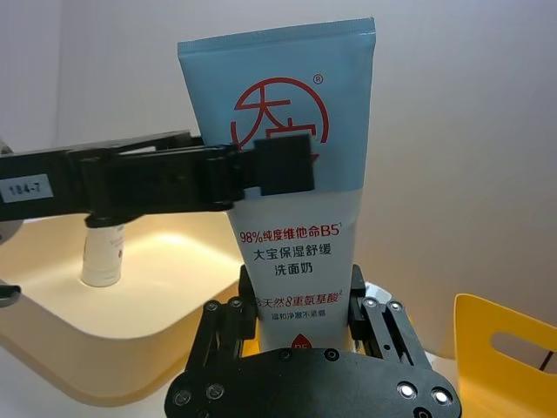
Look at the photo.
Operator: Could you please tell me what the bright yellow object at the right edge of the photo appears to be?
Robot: It appears to be a yellow plastic container or basket with an opening in its side, only partly in view.
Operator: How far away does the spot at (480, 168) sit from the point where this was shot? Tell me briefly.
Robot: 0.436 meters.
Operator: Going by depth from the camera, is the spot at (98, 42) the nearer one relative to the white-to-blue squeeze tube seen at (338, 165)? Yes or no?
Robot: no
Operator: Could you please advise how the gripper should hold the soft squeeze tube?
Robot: Please hold it gently but securely, without squeezing hard enough to push out the contents or crush the tube.
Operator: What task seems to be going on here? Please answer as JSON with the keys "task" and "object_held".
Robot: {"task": "grasping and moving an item", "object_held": "blue and white squeeze tube"}
